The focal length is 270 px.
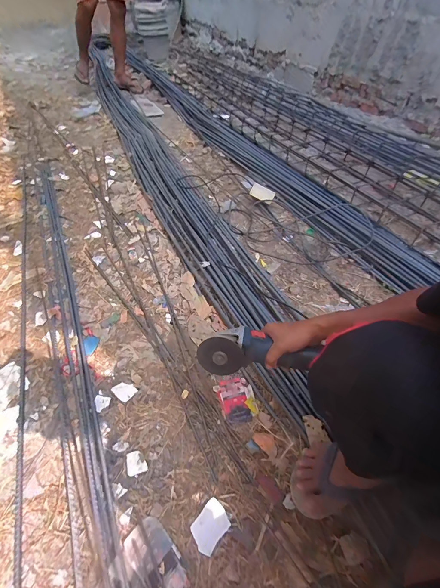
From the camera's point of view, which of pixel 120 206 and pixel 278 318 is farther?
pixel 120 206

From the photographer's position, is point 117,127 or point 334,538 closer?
point 334,538

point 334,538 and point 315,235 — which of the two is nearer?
point 334,538

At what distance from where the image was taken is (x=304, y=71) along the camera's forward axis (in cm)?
178.9

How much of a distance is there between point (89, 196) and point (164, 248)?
53.6 cm

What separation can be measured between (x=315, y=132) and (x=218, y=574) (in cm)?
167.9

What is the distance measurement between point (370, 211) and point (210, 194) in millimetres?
680

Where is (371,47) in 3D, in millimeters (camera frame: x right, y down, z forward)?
(808, -1315, 1467)

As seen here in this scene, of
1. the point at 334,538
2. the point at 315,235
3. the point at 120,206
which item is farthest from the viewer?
the point at 120,206

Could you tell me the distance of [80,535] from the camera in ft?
1.702

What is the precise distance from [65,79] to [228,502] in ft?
8.915

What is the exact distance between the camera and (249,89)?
5.584 ft

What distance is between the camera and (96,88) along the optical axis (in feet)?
6.166

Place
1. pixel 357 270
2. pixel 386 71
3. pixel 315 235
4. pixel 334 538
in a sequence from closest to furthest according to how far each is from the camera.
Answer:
pixel 334 538 → pixel 357 270 → pixel 315 235 → pixel 386 71

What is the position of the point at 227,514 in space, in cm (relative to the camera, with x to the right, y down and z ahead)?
(1.6, 43.5, 54.4)

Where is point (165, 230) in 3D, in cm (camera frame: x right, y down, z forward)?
(-21.7, -25.2, 110.0)

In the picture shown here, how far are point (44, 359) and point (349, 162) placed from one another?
1484 mm

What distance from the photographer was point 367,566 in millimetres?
485

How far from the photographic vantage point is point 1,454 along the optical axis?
0.628m

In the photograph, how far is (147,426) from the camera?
65.5cm

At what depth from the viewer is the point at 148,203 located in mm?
1198

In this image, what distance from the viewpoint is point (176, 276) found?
37.74 inches

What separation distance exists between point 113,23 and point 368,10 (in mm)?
1397
